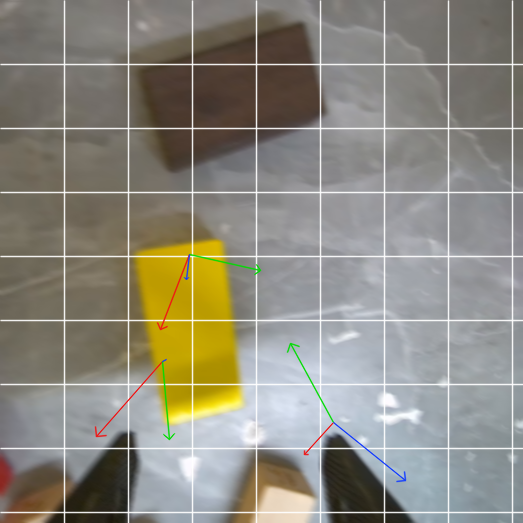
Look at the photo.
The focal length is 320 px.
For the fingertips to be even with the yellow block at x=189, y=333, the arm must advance 29 mm.
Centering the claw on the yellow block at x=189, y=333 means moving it 13 mm left and 20 mm up.
